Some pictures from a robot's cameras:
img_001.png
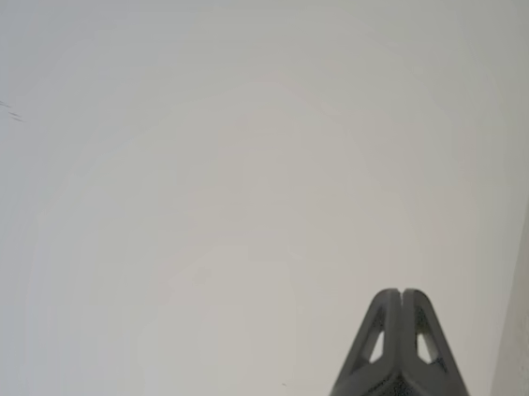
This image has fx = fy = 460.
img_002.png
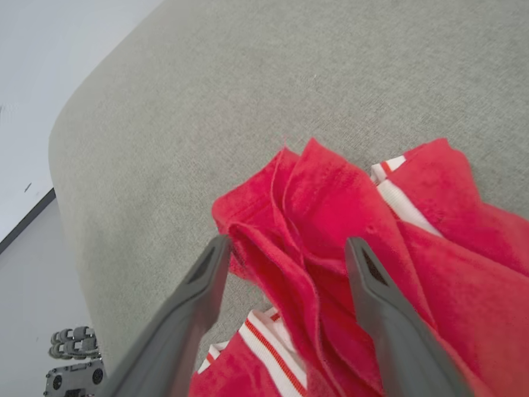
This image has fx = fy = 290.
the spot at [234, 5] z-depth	34.4 centimeters
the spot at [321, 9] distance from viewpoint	27.4 centimeters
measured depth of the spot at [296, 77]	24.5 centimeters
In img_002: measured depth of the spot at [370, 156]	18.6 centimeters
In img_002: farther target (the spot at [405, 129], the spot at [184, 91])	The spot at [184, 91]
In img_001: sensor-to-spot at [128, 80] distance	62.6 centimeters
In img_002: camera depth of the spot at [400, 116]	18.9 centimeters
